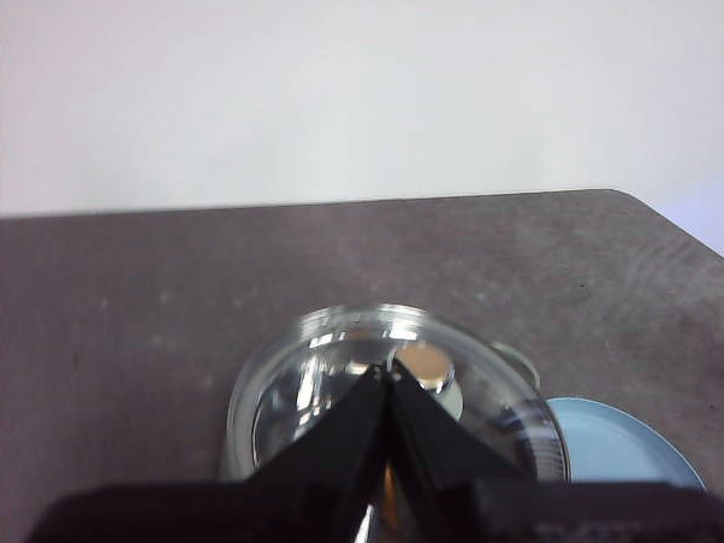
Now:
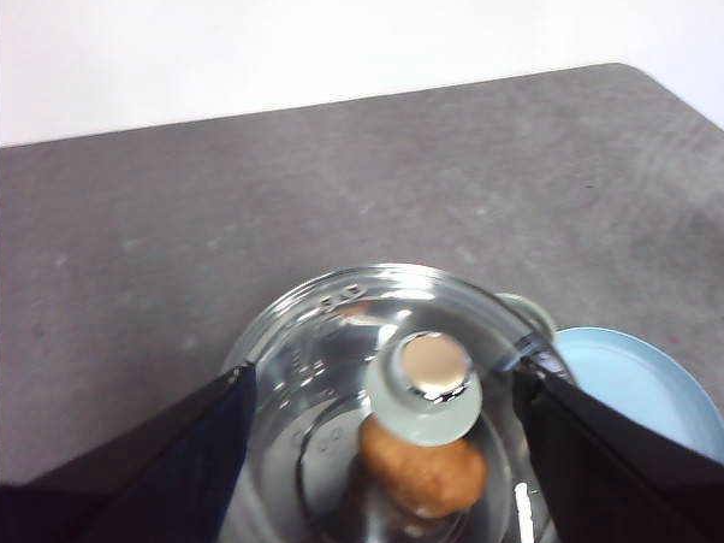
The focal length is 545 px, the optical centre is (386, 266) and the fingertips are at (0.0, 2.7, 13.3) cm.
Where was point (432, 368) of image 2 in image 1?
[422, 368]
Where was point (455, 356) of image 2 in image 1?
[443, 362]
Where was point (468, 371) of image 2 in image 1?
[453, 375]
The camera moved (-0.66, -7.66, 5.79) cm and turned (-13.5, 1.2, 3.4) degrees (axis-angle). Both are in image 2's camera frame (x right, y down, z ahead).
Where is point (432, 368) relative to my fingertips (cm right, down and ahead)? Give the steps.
Match in image 1: (422, 368)
Lens distortion: small
Without the rotation = (422, 368) rotated by (13.5, -1.2, -3.4) degrees = (412, 236)
Parallax in y = 236 - 368 = -132 px
Pixels from centre = 236 - 266 = -30 px
Depth = (focal length * move down - pixels from centre * move ahead) / parallax = (545 * (-7.66) - (-30) * 5.79) / (-132) = (-4174.7 - (-173.7)) / (-132) = -4001 / (-132) = 30.3 cm
Right of the camera = (x - centre x) * depth / focal length = (432 - 386) * 30.3 / 545 = 2.6 cm
Down from the camera = (y - centre y) * depth / focal length = (368 - 266) * 30.3 / 545 = 5.7 cm
Offset = (right, down, depth) - fingertips = (2.6, 5.7, 30.3) - (0.0, 2.7, 13.3) = (2.6, 3.0, 17.0) cm
Is that point where the fingertips would close? no
